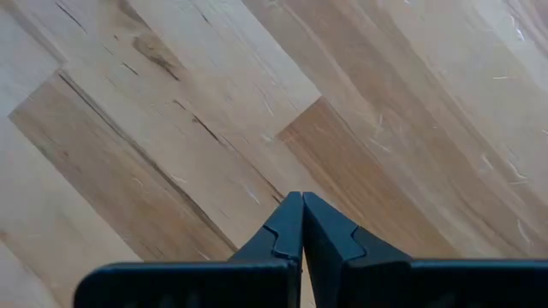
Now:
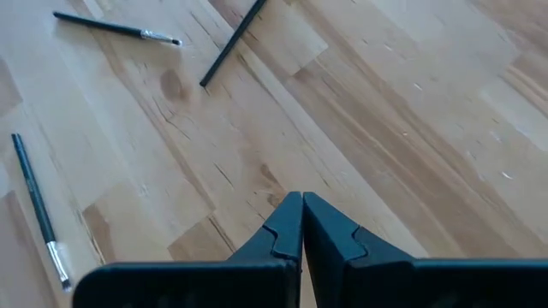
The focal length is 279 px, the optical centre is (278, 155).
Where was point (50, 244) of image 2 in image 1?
out of view
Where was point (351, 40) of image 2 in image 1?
out of view
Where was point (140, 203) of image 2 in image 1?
out of view
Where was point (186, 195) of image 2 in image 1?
[19, 45]
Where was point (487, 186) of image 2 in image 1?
[384, 13]
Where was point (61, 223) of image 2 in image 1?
out of view
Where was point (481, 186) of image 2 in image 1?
[378, 13]
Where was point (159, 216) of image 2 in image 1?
out of view
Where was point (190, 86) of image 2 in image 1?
out of view
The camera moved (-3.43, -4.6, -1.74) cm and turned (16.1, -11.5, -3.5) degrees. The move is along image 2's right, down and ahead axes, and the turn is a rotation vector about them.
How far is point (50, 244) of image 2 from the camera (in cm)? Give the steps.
In image 1: out of view, so can't triangulate
Depth by eye: about 20.0 cm
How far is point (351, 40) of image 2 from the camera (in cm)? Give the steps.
In image 1: out of view, so can't triangulate
Depth by eye: about 19.4 cm
